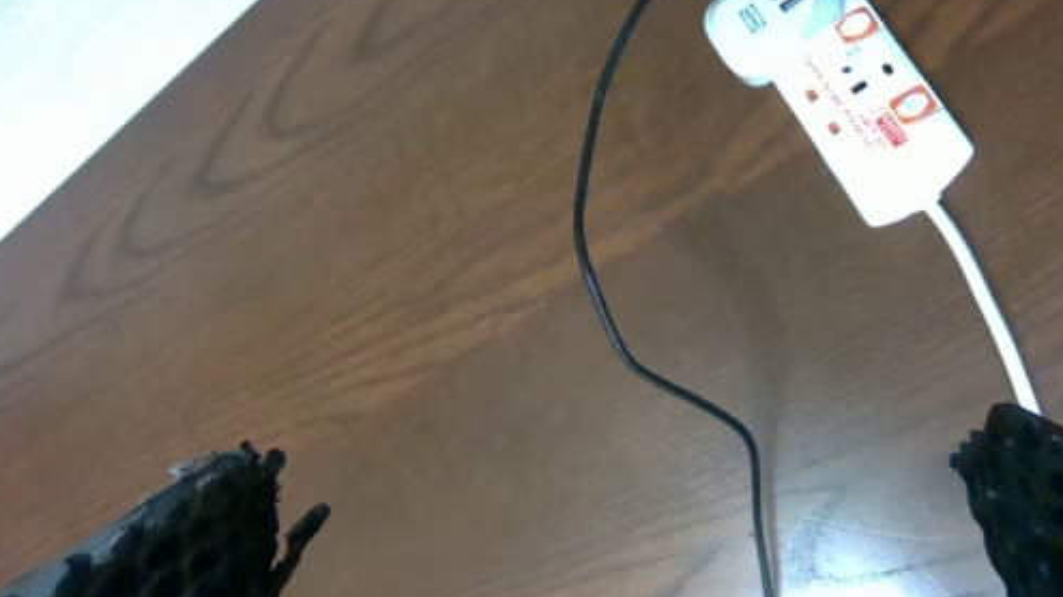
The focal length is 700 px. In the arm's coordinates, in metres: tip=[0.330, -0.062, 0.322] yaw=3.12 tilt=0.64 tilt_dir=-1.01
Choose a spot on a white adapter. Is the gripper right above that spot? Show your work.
White adapter: pixel (804, 41)
Where the gripper would land: (820, 347)
Error right in the image ≈ 0.001 m
Error up in the image ≈ 0.162 m
Image right, in the arm's axes = (cos(yaw), sin(yaw)) = (cos(3.12), sin(3.12)) = (-1.000, 0.022)
Image up, in the arm's axes = (-sin(yaw), cos(yaw)) = (-0.022, -1.000)
Move = error right · image right + error up · image up = 0.001 · (-1.000, 0.022) + 0.162 · (-0.022, -1.000) = (-0.005, -0.162) m
New position = tip + move = (0.330, -0.062) + (-0.005, -0.162) = (0.325, -0.224) m
Distance to move = √((-0.005)² + (-0.162)²) = 0.162 m
Lined up (within 0.02 m)? 0.162 ≥ 0.02, so no
